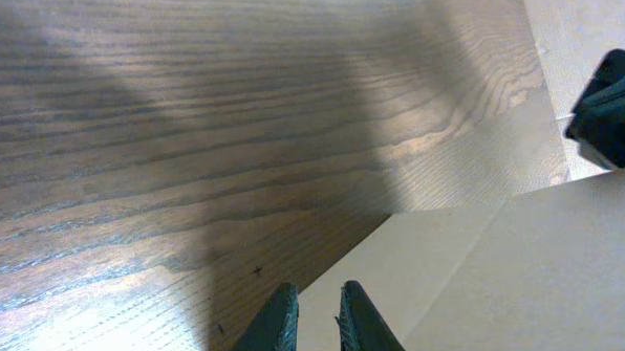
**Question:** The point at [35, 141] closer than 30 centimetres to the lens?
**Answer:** Yes.

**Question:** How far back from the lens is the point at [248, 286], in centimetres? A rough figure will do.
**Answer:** 20 centimetres.

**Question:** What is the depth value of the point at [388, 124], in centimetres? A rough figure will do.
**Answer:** 33 centimetres.

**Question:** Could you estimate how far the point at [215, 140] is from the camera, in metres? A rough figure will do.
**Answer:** 0.21 metres.

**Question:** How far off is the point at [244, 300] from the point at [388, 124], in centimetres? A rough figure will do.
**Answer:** 21 centimetres.

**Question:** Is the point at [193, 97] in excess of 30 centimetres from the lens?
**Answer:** No.

